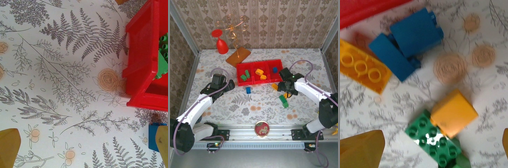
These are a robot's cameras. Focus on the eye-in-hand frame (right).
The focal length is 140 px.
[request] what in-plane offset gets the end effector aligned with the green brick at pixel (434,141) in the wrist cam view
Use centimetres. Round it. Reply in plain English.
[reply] The gripper is lined up with the green brick at pixel (434,141) once it moves 1 cm to the left and 5 cm down.
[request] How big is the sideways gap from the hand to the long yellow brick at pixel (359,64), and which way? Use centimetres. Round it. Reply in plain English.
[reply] Laterally, the long yellow brick at pixel (359,64) lies away from the gripper tips by 9 cm to the left.
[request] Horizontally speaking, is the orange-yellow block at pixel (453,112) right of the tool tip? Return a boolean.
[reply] True
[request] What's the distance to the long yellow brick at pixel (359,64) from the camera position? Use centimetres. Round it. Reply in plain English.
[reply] Looking through the camera, the long yellow brick at pixel (359,64) is about 14 cm away.
